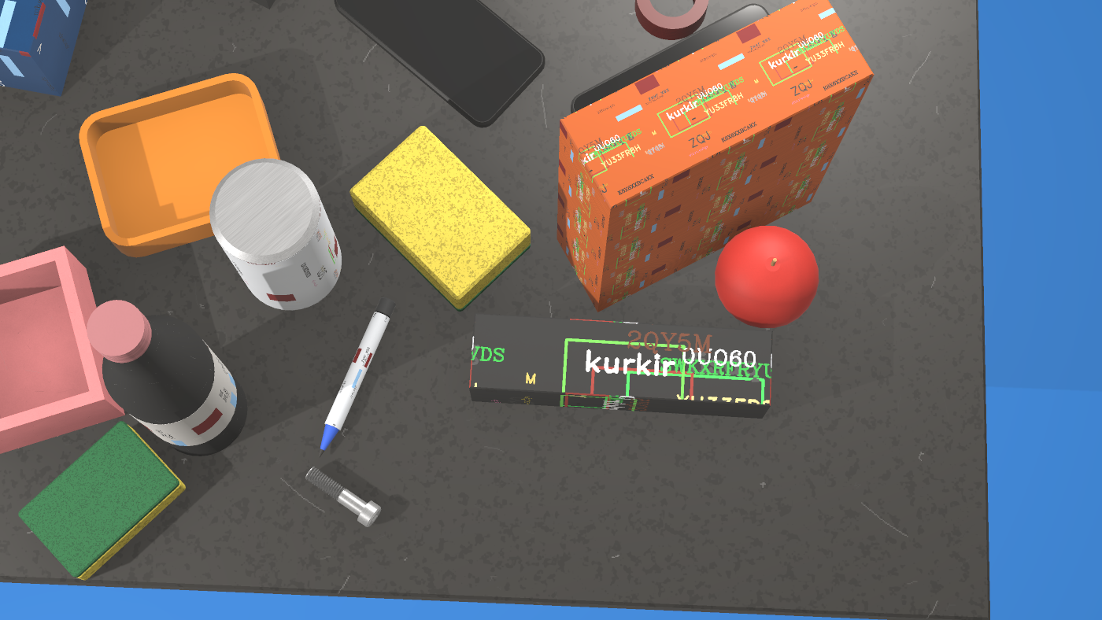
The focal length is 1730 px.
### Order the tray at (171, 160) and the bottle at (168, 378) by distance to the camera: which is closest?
the bottle

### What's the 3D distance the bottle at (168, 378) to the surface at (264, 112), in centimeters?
about 25.2 cm

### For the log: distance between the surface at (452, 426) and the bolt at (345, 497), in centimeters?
about 8.3 cm

